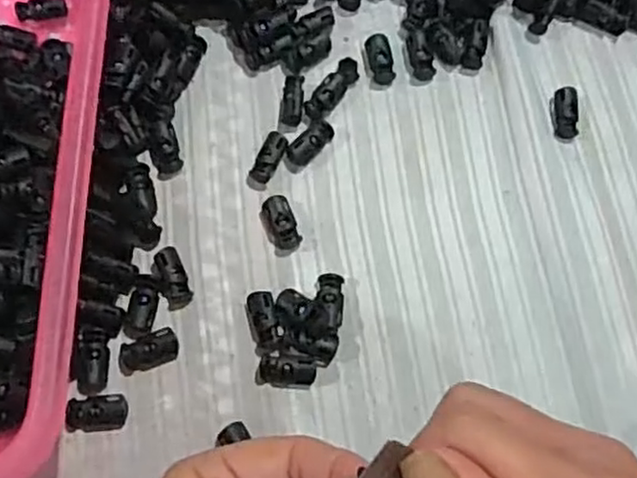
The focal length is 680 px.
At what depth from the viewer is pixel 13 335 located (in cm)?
28.0

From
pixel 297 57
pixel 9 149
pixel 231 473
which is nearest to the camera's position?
pixel 231 473

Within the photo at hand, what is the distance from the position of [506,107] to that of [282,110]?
0.405 feet

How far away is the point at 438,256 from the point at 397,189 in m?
0.042

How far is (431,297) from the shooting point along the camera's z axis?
349mm

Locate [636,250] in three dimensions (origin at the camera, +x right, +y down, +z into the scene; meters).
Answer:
(0.163, 0.006, 0.357)

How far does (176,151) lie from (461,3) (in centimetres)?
17.9

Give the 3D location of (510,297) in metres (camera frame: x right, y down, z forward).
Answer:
(0.097, 0.030, 0.351)

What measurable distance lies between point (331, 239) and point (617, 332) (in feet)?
0.480

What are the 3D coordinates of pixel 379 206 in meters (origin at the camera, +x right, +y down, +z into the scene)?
(0.032, -0.017, 0.361)

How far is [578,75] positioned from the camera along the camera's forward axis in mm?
388

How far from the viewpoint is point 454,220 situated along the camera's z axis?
36.3 cm

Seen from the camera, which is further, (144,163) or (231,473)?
(144,163)

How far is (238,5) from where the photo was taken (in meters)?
0.369

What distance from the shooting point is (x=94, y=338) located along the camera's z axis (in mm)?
320

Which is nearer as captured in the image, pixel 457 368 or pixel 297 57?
pixel 457 368

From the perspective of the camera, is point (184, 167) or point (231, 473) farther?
point (184, 167)

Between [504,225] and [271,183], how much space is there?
0.124 metres

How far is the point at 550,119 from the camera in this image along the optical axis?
37.5 centimetres

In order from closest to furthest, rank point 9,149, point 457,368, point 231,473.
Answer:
point 231,473
point 9,149
point 457,368

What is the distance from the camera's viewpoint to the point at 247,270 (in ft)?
1.130

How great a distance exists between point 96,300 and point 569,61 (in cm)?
28.7

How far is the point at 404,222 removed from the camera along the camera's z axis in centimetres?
36.0
